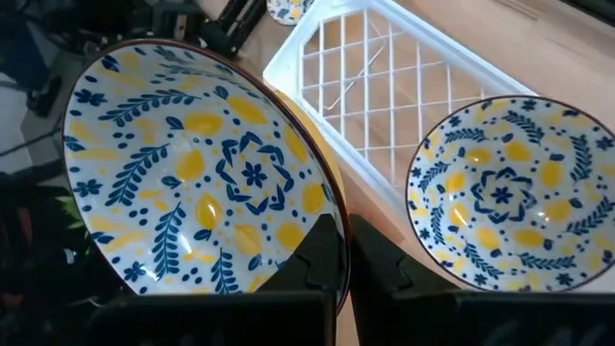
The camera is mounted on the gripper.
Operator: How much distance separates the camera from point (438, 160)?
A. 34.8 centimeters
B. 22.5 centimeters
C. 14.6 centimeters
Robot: B. 22.5 centimeters
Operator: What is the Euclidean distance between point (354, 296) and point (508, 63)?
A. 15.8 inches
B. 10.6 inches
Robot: A. 15.8 inches
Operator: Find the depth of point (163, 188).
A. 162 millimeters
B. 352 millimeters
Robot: A. 162 millimeters
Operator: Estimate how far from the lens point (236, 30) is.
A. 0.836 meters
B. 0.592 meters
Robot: B. 0.592 meters
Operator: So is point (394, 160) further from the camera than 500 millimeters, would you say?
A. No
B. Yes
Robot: A. No
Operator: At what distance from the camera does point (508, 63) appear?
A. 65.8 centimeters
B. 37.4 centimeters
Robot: B. 37.4 centimeters
